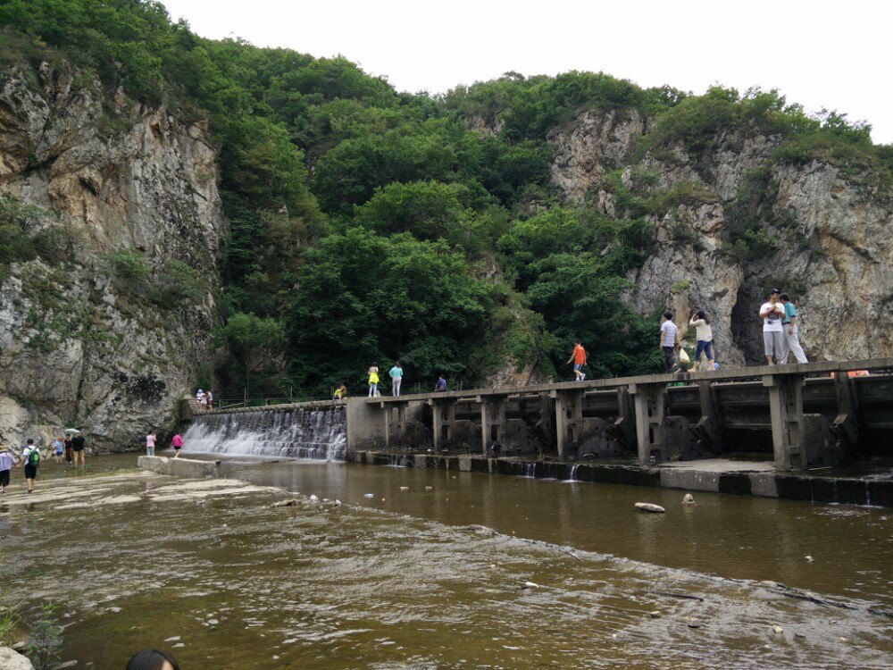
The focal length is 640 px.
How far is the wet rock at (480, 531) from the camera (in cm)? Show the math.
Edges: (467, 527), (497, 533)
Real size ≈ 39.6 cm
Apparent size = √((497 - 467)² + (533 - 527)²) = 31 px
Distance from the camera = focal length × real size / apparent size = 640 × 39.6 / 31 = 817.5 cm
